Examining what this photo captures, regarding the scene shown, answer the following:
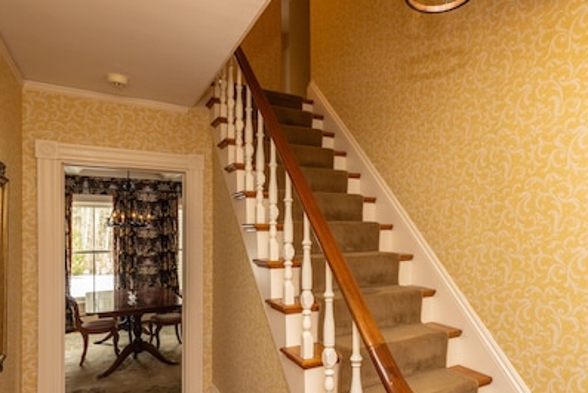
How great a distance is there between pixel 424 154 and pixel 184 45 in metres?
1.43

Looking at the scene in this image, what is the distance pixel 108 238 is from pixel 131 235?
0.43m

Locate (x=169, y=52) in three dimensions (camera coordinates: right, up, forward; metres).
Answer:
(-0.63, 0.74, 2.45)

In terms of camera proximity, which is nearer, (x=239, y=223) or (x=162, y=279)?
(x=239, y=223)

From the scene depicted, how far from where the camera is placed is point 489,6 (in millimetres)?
2094

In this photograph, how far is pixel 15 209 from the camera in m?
2.80

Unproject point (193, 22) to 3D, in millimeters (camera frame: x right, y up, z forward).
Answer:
(-435, 776, 2112)

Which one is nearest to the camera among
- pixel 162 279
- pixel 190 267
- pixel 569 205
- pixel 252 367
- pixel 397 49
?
pixel 569 205

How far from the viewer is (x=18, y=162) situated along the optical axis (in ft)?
9.43

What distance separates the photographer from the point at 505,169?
1.91m

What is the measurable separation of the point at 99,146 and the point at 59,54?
0.77 metres

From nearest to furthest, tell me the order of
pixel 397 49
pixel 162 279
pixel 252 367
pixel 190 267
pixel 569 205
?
1. pixel 569 205
2. pixel 252 367
3. pixel 397 49
4. pixel 190 267
5. pixel 162 279

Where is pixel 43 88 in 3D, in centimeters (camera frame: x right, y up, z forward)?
(-157, 67, 308)

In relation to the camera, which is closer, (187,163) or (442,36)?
(442,36)

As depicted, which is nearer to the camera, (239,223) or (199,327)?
(239,223)

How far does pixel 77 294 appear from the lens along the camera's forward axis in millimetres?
7695

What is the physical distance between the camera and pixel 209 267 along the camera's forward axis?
11.1ft

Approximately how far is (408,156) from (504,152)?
2.51ft

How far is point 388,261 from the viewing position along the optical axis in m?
2.46

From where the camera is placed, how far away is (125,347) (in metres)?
5.40

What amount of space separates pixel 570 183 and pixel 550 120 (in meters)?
0.30

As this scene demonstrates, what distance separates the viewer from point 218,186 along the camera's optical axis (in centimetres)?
328

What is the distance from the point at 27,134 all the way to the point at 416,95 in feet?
8.17
